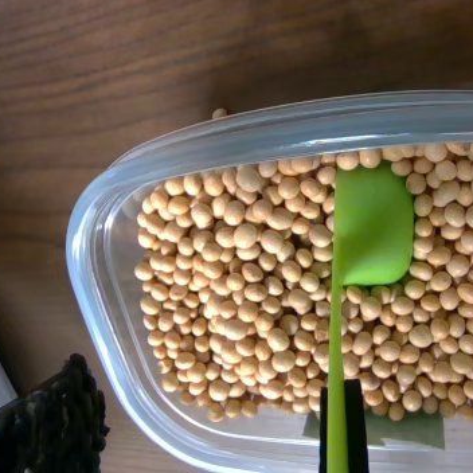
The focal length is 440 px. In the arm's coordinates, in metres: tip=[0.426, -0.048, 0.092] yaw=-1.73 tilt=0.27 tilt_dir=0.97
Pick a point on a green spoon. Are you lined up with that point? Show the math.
Green spoon: pixel (372, 255)
Spot straight below the gripper: (339, 290)
Offset right in the image ≈ 0.011 m
Offset up in the image ≈ 0.014 m
Image right, in the arm's axes = (cos(yaw), sin(yaw)) = (cos(-1.73), sin(-1.73)) = (-0.159, -0.987)
Image up, in the arm's axes = (-sin(yaw), cos(yaw)) = (0.987, -0.159)
Move = offset right × image right + offset up × image up = 0.011 × (-0.159, -0.987) + 0.014 × (0.987, -0.159) = (0.012, -0.013) m
Goal = tip + move = (0.426, -0.048) + (0.012, -0.013) = (0.438, -0.061) m
Distance to move = √(0.012² + (-0.013)²) = 0.018 m
Lined up (within 0.02 m)? 0.018 < 0.02, so yes
